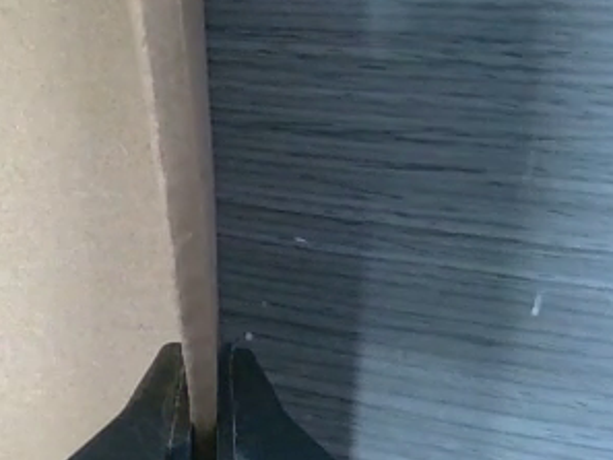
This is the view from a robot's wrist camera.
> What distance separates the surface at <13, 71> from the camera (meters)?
0.147 m
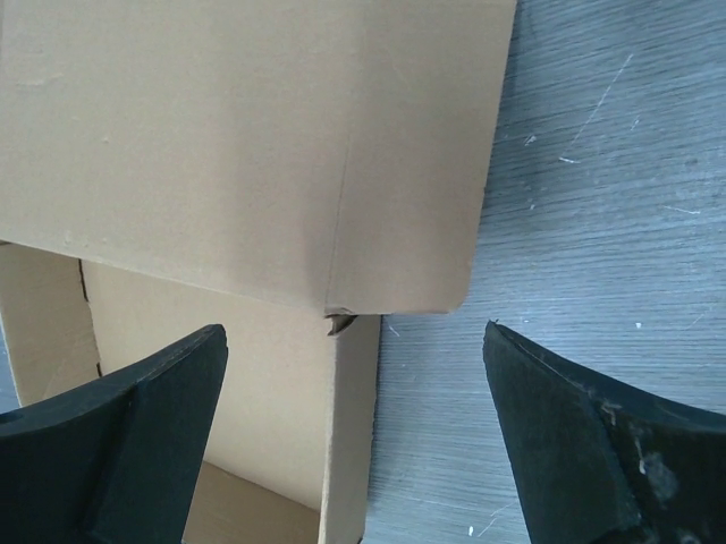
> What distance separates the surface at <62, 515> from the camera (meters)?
0.070 m
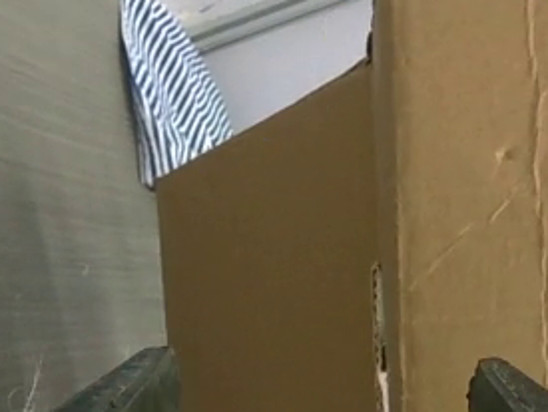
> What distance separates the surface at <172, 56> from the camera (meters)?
0.858 m
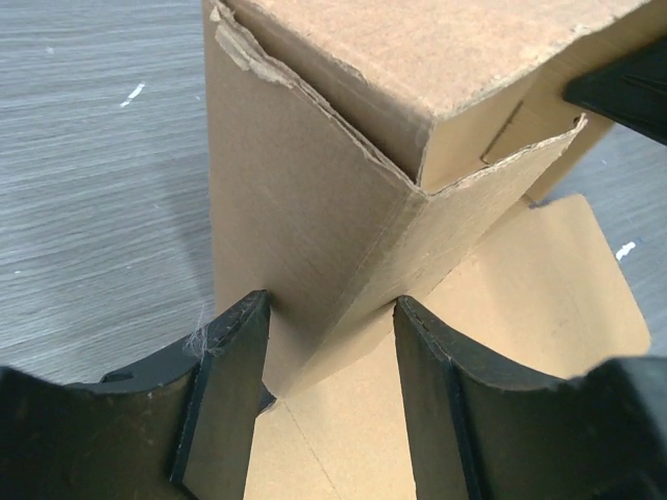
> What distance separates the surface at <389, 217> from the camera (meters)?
0.082 m
